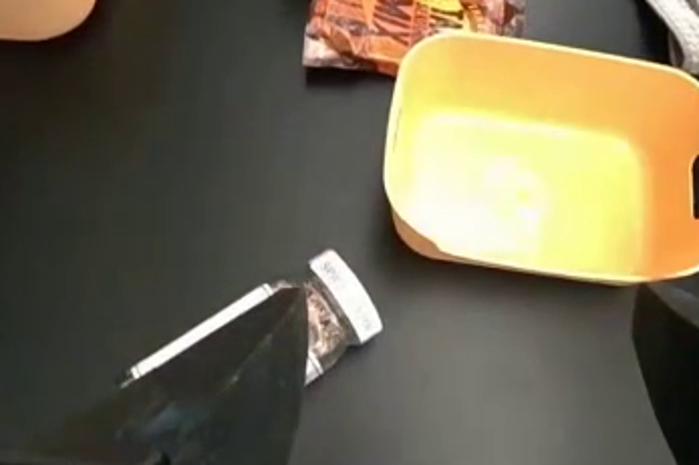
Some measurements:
In this image, is the small yellow bin at pixel (x=554, y=160) less than 0.4 m from the tips of the fingers? Write 1 for yes and 0 for no.
1

